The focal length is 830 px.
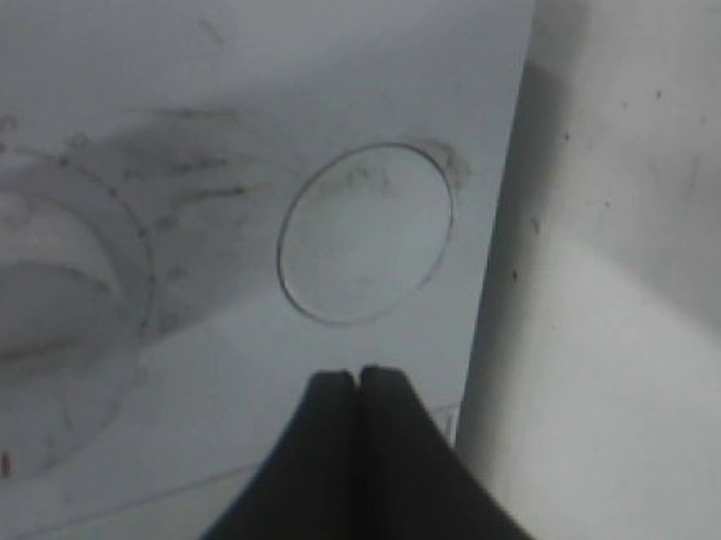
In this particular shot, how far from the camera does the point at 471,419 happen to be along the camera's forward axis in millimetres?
209

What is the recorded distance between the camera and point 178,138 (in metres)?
0.125

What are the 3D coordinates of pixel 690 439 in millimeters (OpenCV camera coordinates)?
(57, 29, 148)

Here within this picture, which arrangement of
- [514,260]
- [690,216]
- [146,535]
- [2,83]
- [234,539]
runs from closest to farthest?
[234,539] → [2,83] → [690,216] → [146,535] → [514,260]

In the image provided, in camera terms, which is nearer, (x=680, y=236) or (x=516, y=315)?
(x=680, y=236)

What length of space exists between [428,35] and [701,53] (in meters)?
0.044

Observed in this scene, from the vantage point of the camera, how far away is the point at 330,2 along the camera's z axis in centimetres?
12.7

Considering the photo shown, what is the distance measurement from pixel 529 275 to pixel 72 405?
100 millimetres

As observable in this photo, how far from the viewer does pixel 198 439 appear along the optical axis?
6.16 inches

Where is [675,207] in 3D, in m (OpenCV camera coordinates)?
(0.054, -0.011, 0.142)

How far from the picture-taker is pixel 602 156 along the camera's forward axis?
156 mm

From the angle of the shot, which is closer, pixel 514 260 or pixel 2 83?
pixel 2 83

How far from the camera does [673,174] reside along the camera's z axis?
0.142m

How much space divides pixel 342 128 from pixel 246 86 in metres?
0.019

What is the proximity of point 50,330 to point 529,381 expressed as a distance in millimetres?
109

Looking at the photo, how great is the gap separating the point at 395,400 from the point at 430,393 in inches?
3.04

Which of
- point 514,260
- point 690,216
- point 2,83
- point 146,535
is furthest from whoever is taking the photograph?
point 514,260

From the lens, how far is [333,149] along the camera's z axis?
0.139 m

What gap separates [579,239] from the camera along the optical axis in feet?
0.541

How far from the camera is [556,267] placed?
0.172 metres

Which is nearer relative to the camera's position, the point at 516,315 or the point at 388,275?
the point at 388,275

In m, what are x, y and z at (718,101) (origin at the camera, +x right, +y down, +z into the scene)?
(0.057, -0.027, 0.131)
